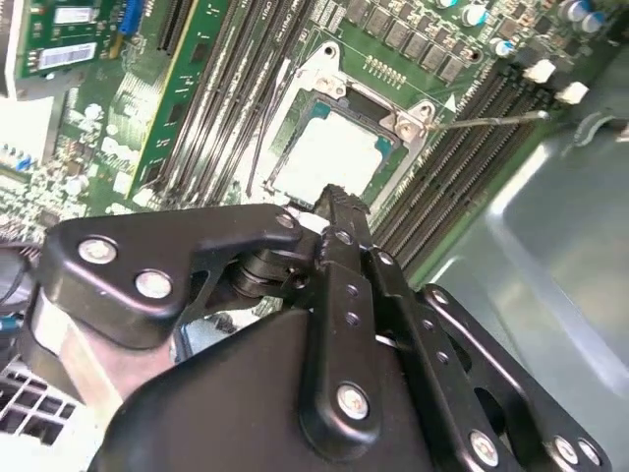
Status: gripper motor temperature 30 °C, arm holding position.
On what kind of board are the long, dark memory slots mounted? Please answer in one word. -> Motherboard
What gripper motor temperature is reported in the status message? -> 30 °C
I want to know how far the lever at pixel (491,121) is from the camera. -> It's roughly 20.0 cm from the lens.
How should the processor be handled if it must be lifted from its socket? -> Hold it only by its edges and avoid touching the contacts underneath.
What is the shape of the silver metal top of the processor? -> Roughly square, with flat sides
